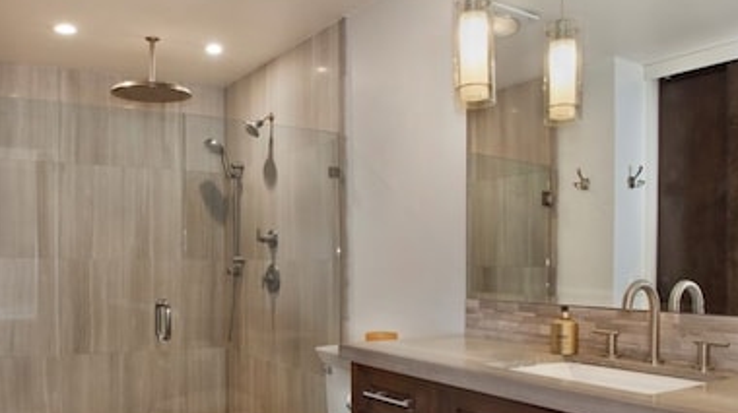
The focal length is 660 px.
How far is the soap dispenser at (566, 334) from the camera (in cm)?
205.2
